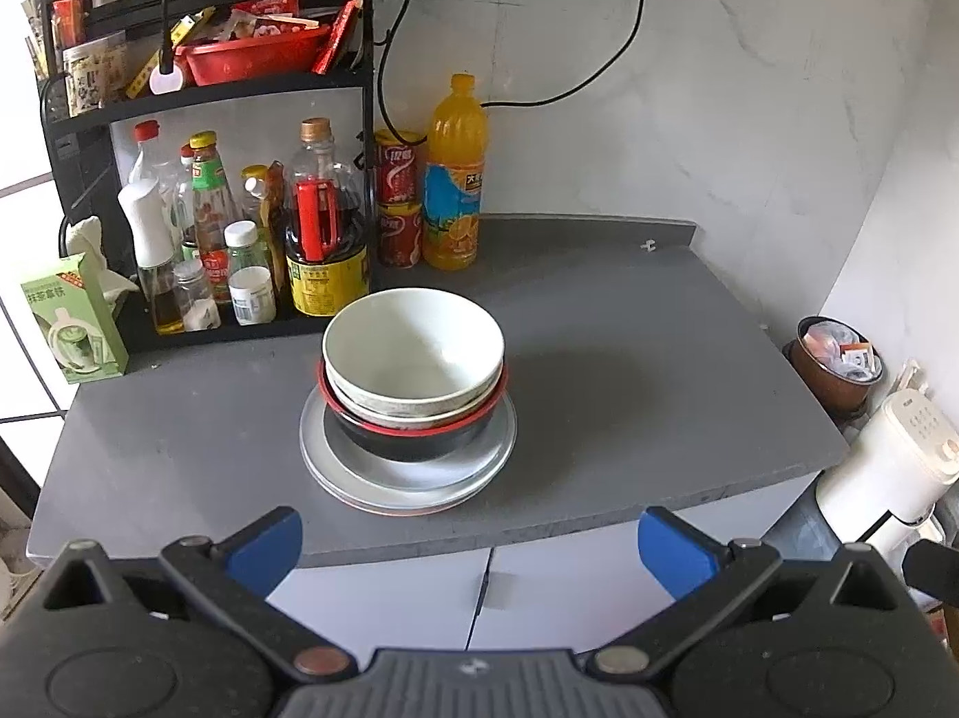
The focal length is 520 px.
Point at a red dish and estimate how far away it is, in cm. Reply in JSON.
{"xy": [292, 52], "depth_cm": 43.3}
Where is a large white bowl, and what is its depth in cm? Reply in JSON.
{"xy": [407, 350], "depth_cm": 49.5}
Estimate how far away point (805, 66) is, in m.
0.649
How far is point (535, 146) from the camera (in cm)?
72.3
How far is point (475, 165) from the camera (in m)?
0.643
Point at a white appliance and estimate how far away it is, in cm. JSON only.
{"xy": [904, 456], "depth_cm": 59.0}
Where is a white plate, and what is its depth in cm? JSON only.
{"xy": [346, 487], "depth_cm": 42.5}
